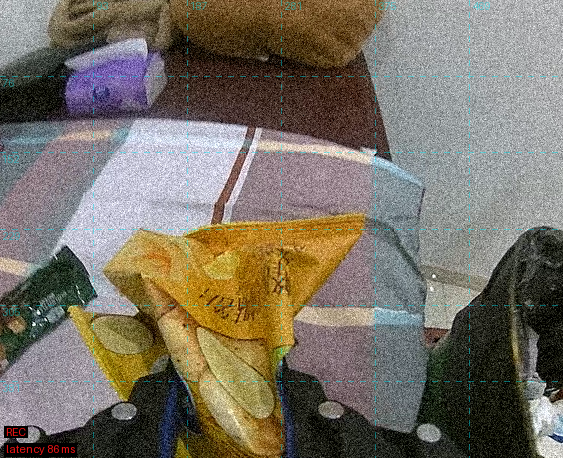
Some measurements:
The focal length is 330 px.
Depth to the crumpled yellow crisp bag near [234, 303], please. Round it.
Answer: 11 centimetres
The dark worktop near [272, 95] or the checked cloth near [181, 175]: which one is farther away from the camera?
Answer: the dark worktop
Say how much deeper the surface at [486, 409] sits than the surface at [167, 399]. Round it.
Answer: 6 centimetres
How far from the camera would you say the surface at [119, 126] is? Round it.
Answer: 38 centimetres
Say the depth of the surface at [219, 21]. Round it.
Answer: 49 centimetres
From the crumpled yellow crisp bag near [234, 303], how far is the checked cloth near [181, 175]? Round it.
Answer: 25 centimetres
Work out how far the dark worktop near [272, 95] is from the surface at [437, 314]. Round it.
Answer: 113 centimetres
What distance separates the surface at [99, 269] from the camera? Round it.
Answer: 25 centimetres
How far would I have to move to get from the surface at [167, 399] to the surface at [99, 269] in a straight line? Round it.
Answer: 22 centimetres
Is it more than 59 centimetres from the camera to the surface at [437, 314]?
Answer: yes
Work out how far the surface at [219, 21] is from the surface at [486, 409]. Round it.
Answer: 63 centimetres
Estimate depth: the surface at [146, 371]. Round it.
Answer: 11 centimetres
